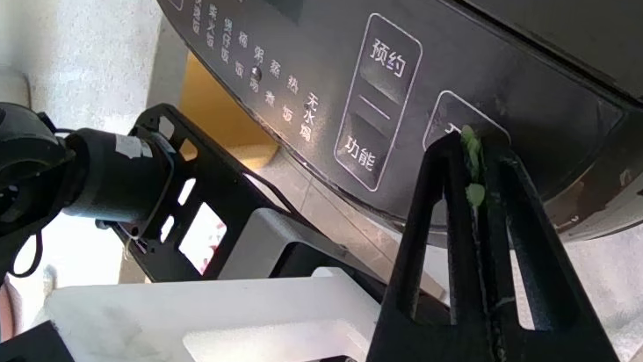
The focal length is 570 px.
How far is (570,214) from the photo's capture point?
0.383 feet

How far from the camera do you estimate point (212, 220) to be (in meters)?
0.560

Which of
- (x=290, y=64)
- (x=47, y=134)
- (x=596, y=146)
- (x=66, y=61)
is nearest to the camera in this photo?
(x=596, y=146)

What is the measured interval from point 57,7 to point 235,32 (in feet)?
2.417

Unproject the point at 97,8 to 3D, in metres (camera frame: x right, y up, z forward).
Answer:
(-0.266, 0.209, 0.742)

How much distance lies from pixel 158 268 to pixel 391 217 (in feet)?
1.601

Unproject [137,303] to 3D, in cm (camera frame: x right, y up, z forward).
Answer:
(-8.9, -6.1, 30.1)

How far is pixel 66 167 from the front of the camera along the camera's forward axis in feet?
1.732

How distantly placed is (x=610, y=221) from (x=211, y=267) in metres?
0.467

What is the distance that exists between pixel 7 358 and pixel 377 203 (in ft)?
0.588

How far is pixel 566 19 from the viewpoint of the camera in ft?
0.335

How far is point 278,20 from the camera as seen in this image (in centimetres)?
17.1

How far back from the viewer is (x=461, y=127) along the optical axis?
12.8cm

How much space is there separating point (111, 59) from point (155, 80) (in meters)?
0.097

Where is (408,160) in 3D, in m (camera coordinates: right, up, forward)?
(0.022, 0.005, 0.143)

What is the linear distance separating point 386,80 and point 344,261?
348 millimetres

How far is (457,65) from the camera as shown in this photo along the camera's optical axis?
12.4 centimetres

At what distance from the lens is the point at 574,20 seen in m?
0.101

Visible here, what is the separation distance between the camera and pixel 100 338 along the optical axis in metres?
0.266

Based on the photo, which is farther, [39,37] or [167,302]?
[39,37]

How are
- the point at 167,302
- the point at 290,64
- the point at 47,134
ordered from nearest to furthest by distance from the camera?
the point at 290,64 < the point at 167,302 < the point at 47,134

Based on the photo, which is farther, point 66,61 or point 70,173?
point 66,61

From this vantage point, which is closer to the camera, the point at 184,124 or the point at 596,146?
the point at 596,146
